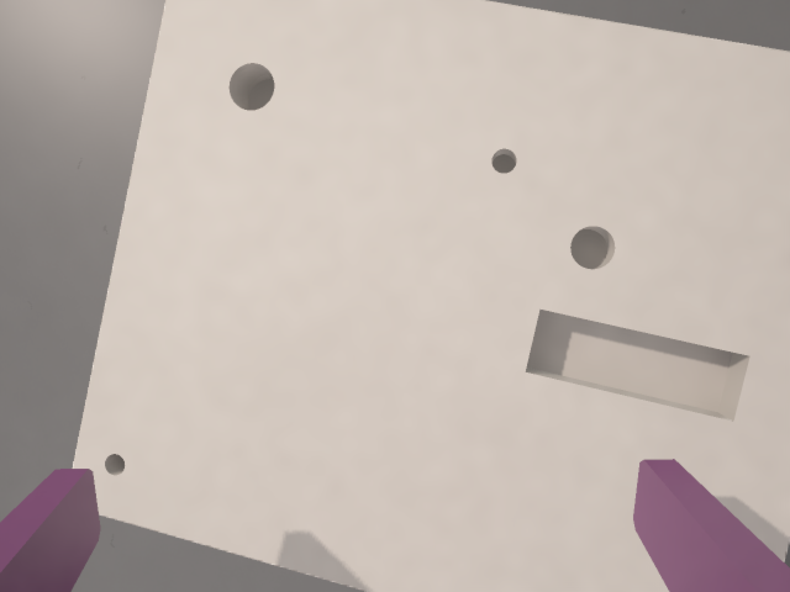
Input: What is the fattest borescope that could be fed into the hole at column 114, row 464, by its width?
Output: approx. 0.5cm
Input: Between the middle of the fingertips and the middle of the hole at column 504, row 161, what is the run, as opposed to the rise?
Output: approx. 6.8cm
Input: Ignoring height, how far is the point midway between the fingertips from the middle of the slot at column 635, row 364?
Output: approx. 5.5cm
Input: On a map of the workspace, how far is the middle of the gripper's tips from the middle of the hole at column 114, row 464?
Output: approx. 6.5cm
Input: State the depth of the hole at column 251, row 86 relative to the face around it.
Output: approx. 1.2cm
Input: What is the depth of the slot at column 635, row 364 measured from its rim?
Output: approx. 1.0cm
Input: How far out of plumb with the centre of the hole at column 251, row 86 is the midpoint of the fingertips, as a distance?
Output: approx. 8.8cm
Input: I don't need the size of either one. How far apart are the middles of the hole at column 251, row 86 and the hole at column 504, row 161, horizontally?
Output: approx. 5.8cm
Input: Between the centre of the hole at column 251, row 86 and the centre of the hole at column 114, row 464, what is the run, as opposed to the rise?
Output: approx. 9.2cm
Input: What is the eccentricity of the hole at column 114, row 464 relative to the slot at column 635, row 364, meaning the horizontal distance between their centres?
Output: approx. 11.9cm
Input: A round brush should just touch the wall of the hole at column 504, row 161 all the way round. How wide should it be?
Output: approx. 0.5cm
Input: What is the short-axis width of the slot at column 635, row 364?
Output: approx. 1.4cm
